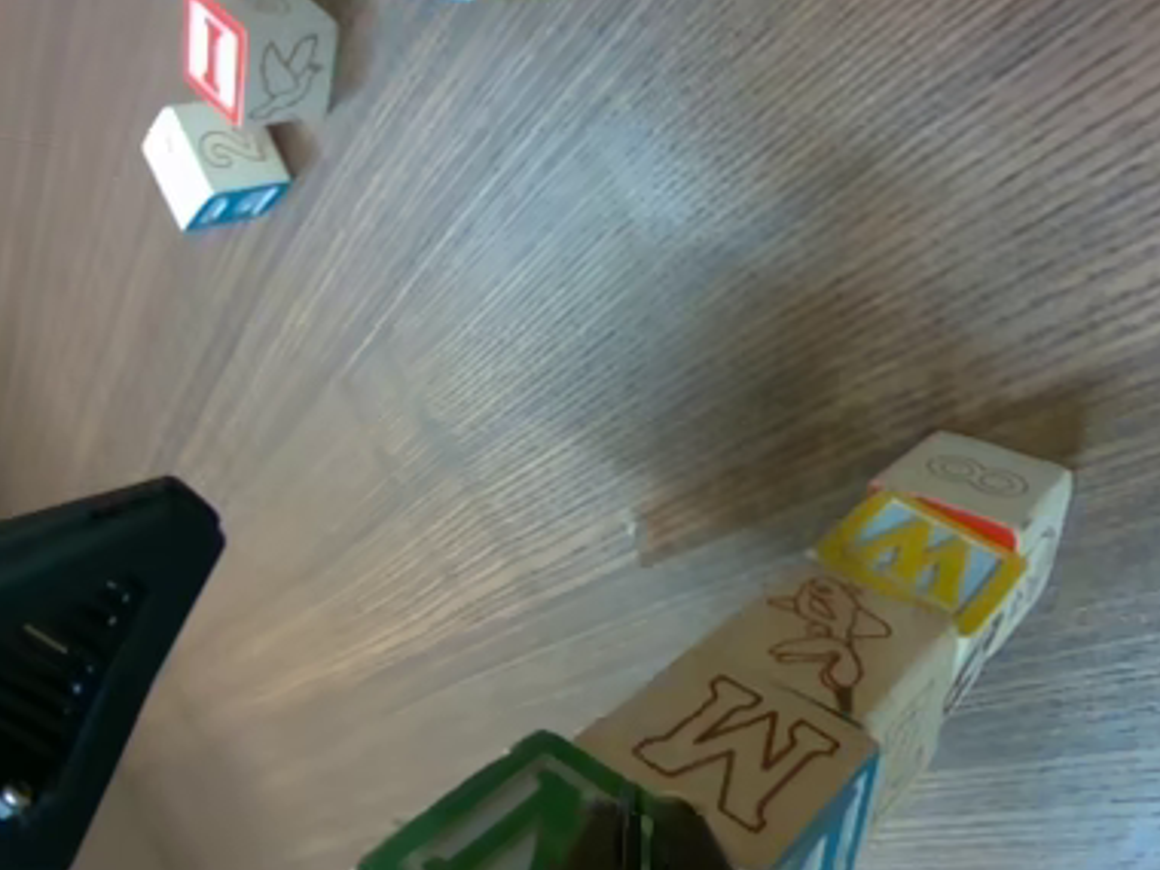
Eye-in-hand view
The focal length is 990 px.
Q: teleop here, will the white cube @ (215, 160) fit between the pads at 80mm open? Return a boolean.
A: True
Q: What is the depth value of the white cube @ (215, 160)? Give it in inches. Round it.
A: 12in
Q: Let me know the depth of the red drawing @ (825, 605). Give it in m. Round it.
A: 0.15m
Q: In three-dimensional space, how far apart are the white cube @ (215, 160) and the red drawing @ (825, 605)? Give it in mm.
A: 257mm
